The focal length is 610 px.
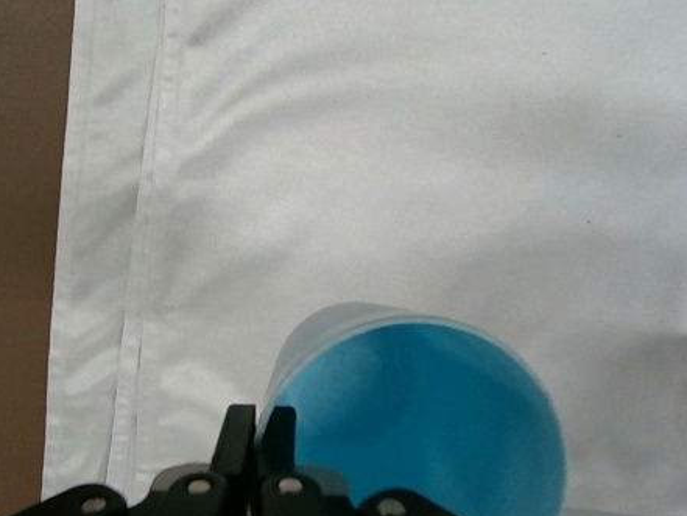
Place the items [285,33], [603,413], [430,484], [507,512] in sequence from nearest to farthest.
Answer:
[507,512] < [430,484] < [285,33] < [603,413]

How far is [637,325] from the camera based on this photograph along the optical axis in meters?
0.359

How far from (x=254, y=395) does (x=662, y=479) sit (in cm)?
25.6

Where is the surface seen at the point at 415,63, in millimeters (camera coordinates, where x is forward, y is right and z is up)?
(307, 36, 100)

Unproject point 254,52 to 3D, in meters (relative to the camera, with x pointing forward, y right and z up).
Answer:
(0.301, -0.046, 0.105)

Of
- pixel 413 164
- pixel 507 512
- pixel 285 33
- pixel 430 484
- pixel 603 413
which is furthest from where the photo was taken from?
pixel 603 413

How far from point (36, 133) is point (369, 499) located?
0.916 feet

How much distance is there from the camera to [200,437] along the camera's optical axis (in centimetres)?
36.5

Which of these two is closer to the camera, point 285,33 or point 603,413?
point 285,33

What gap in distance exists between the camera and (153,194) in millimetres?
319

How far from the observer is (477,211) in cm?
33.3

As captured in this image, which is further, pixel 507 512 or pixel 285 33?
pixel 285 33

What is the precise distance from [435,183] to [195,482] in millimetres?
237

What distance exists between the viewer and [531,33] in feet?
1.004

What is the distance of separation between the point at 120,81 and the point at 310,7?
0.105 meters

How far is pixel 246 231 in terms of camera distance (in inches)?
12.95

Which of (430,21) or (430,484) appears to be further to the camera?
(430,21)

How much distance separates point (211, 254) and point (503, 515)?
0.208 meters

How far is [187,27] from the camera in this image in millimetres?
295

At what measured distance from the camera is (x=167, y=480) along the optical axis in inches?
4.88

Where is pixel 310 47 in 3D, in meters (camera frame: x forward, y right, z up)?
(0.302, -0.017, 0.107)

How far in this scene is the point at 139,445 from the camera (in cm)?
36.4
